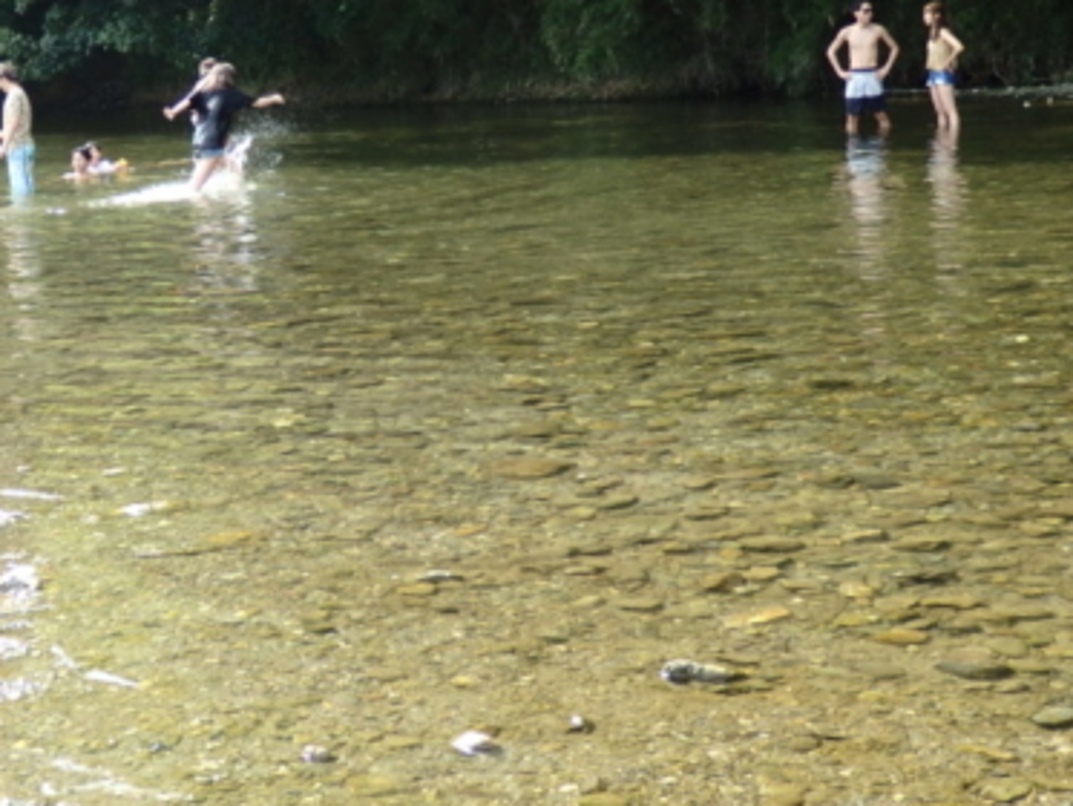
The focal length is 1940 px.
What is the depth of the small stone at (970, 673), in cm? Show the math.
Endpoints: (937, 669), (1013, 670)
True size ≈ 18.1 cm
Apparent size = √((1013 - 937)² + (670 - 669)²) = 76 px
Depth = focal length · true size / apparent size = 1940 · 18.1 / 76 = 462.0 cm
